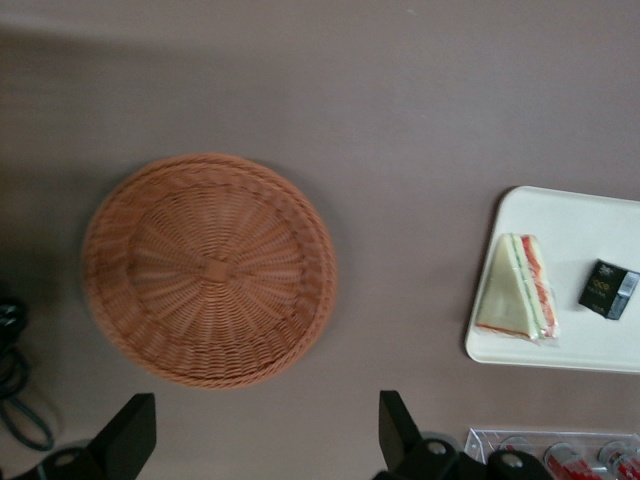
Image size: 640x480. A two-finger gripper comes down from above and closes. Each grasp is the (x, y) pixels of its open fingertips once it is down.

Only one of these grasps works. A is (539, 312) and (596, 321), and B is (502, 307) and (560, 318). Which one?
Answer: B

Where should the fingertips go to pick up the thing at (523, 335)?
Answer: [[501, 336], [561, 313]]

